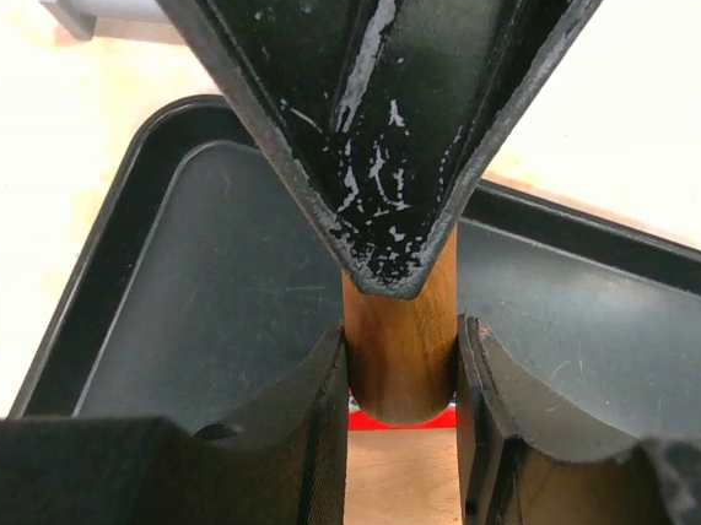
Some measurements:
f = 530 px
Question: Who's farther from the camera here, the surface at <184, 50> or the surface at <684, 341>? Reply in plain English.
Answer: Of the surface at <184, 50> and the surface at <684, 341>, the one with the larger depth is the surface at <184, 50>.

Question: Who's farther from the camera here, the surface at <416, 12> or the surface at <200, 177>? Reply in plain English.
Answer: Of the surface at <416, 12> and the surface at <200, 177>, the one with the larger depth is the surface at <200, 177>.

Question: Who's farther from the camera here, the surface at <269, 12> or the surface at <468, 418>? Reply in plain English.
Answer: Of the surface at <269, 12> and the surface at <468, 418>, the one with the larger depth is the surface at <468, 418>.

Question: Give the depth of the surface at <203, 25> relative to the camera. A rough figure will do. Reply in plain English.
Answer: The depth of the surface at <203, 25> is 6 cm.

Question: How far off is the surface at <200, 177> from the surface at <416, 12>? A rough figure will do. Reply in plain English.
Answer: Going straight from the surface at <416, 12> to the surface at <200, 177> covers 24 cm.

